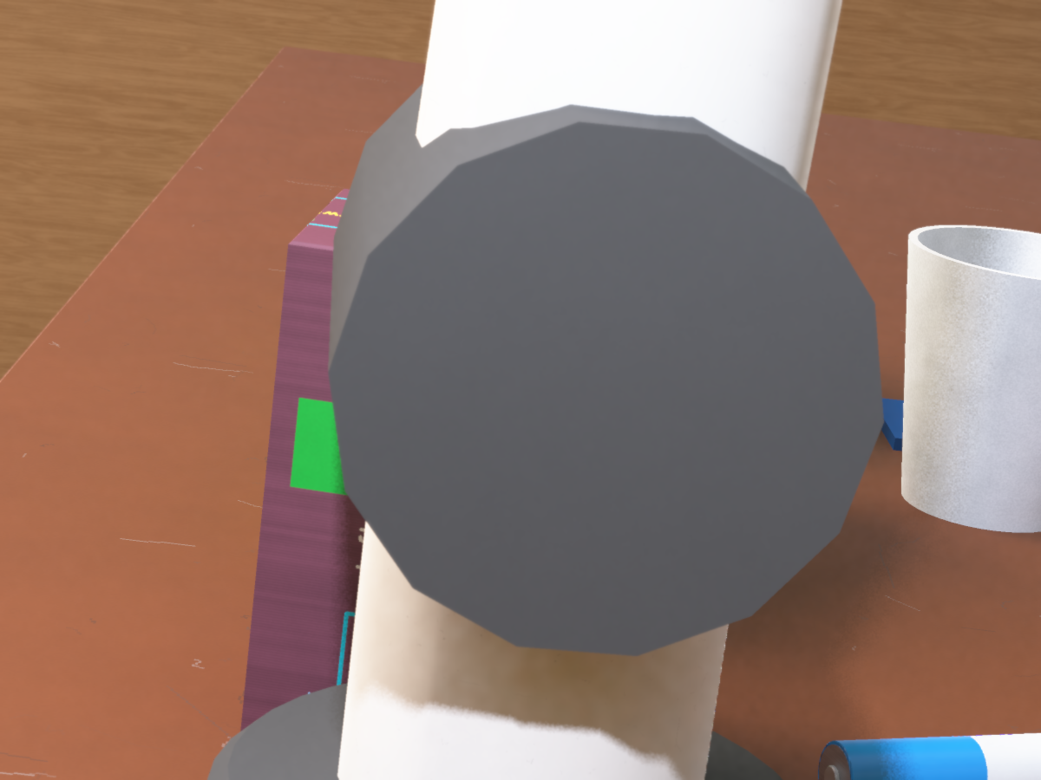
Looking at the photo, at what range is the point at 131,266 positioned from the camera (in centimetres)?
105.2

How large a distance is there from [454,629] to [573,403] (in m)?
0.059

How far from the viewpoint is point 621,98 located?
44.2 centimetres

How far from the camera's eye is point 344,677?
599mm

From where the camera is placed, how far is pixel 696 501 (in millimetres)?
447

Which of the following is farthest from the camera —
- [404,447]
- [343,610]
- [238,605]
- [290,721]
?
[238,605]

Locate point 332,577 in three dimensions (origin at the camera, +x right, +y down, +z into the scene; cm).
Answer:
(-4.5, 4.5, 59.2)

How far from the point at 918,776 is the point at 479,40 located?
0.799 feet

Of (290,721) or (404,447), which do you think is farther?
(290,721)

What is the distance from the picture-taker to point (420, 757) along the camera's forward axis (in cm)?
48.3

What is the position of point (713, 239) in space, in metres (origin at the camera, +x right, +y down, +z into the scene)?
(0.034, -0.026, 0.433)

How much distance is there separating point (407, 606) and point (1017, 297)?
15.16 inches

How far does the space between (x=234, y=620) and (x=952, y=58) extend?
2985mm

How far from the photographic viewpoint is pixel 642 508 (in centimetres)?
44.6

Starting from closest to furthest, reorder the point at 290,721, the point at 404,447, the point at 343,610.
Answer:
the point at 404,447 < the point at 290,721 < the point at 343,610

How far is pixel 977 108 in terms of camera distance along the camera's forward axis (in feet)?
11.690

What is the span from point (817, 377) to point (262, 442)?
0.423 meters

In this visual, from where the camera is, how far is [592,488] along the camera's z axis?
445 millimetres

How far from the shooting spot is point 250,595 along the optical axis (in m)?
0.703

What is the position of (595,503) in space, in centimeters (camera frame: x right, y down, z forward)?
(1.3, 2.0, 44.6)

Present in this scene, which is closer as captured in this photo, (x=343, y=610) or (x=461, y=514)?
(x=461, y=514)

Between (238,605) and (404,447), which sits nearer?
(404,447)
